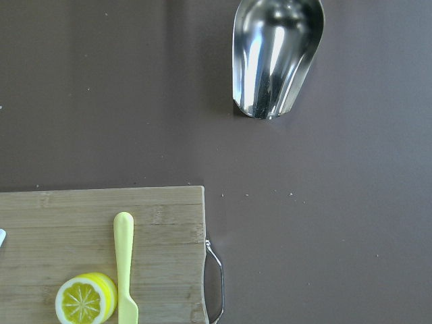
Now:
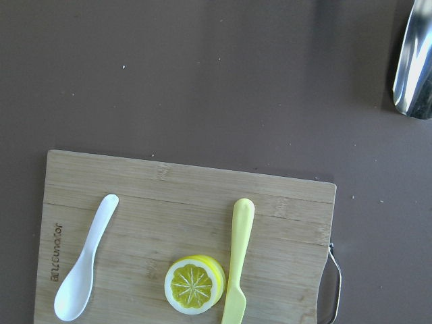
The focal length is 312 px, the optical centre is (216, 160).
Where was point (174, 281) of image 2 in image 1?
[64, 302]
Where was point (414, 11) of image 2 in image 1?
[236, 31]
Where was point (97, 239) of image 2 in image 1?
out of view
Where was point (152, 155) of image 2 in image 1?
[36, 186]
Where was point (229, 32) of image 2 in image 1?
[93, 64]
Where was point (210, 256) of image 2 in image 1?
[100, 272]
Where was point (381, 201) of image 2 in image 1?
[247, 195]
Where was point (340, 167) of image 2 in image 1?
[207, 170]
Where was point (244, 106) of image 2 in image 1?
[116, 128]
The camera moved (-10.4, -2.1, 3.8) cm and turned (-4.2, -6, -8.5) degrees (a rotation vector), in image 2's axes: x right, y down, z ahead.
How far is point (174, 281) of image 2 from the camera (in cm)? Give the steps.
Same point in image 1: (64, 302)
Lens distortion: small
With the camera's turn undone = (64, 302) rotated by (4.2, 6, 8.5) degrees = (90, 250)
Disparity in x = 90 − 174 = -84 px
Pixels from centre = 90 − 216 = -126 px
Depth = (focal length × move right − pixels from centre × move ahead) / disparity = (312 × (-10.4) − (-126) × 3.8) / (-84) = (-3244.8 − (-478.8)) / (-84) = -2766 / (-84) = 32.9 cm
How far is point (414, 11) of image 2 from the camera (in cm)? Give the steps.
Same point in image 1: (236, 31)
Lens distortion: small
With the camera's turn undone = (236, 31) rotated by (4.2, 6, 8.5) degrees = (292, 8)
Disparity in x = 292 − 414 = -122 px
Pixels from centre = 292 − 216 = 76 px
Depth = (focal length × move right − pixels from centre × move ahead) / disparity = (312 × (-10.4) − 76 × 3.8) / (-122) = (-3244.8 − 288.8) / (-122) = -3533.6 / (-122) = 29.0 cm
